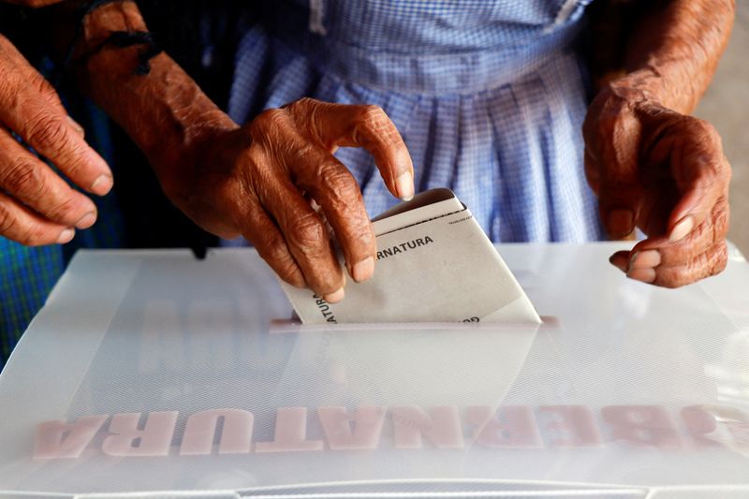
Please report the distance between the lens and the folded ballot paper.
0.552 m.
